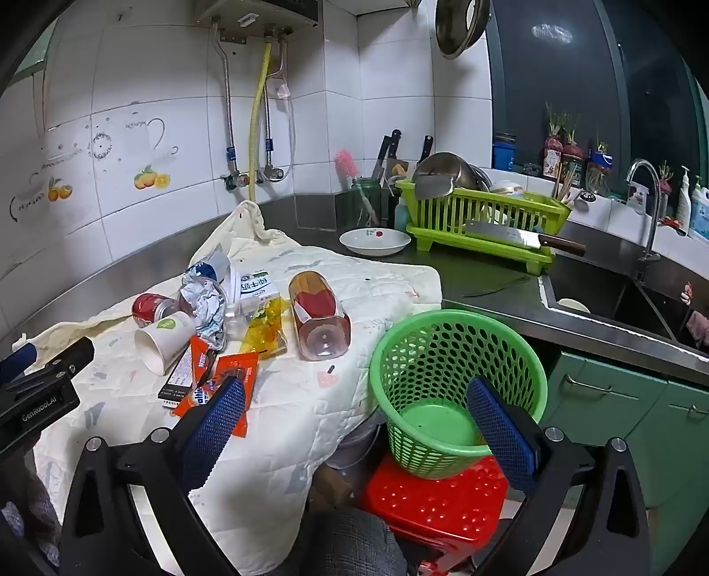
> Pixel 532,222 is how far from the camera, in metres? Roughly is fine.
0.50 m
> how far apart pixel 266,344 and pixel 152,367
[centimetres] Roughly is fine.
19 cm
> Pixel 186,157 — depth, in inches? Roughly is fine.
21 in
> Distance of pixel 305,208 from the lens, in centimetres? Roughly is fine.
89 cm
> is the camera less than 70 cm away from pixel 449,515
yes
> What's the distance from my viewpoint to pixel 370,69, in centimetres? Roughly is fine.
74 cm
